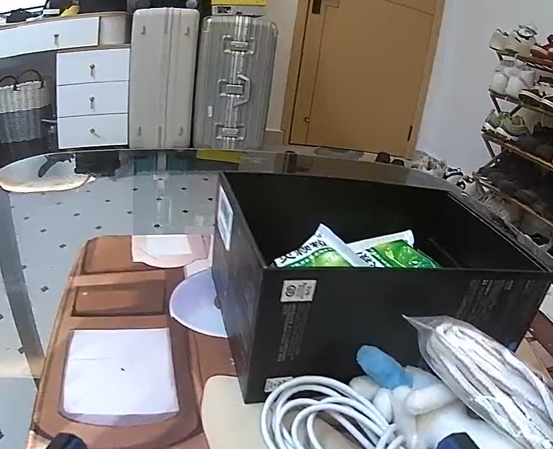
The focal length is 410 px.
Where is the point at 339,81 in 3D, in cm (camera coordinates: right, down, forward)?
(38.2, -89.7, 243.5)

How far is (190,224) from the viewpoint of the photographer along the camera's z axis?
0.36 meters

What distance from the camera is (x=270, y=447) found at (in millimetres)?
156

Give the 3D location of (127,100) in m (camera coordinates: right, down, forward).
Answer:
(-0.670, -0.602, 1.776)

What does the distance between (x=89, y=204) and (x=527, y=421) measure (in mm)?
395

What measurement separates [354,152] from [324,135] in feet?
0.73

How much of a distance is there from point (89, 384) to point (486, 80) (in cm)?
243.2

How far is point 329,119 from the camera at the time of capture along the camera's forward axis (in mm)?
2531

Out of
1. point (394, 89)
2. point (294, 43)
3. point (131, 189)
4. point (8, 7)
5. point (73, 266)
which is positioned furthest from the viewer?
point (394, 89)

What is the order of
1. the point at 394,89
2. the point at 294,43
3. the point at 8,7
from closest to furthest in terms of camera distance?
the point at 8,7, the point at 294,43, the point at 394,89

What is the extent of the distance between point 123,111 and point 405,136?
1.80m

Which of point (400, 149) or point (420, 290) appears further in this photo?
point (400, 149)

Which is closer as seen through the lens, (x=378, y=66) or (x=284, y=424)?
(x=284, y=424)

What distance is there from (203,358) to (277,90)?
2.35 m

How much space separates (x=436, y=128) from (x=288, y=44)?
1.06 metres

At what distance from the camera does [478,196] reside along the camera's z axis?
75.11 inches

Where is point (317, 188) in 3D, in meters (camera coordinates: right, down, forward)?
(0.026, -0.024, 0.270)

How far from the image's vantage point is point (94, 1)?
1.57 m

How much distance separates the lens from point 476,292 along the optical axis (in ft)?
0.61

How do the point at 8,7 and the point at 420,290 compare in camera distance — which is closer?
the point at 420,290

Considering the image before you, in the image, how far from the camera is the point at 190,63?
5.757 ft

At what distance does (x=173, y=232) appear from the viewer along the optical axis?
1.124ft

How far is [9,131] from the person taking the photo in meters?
1.71
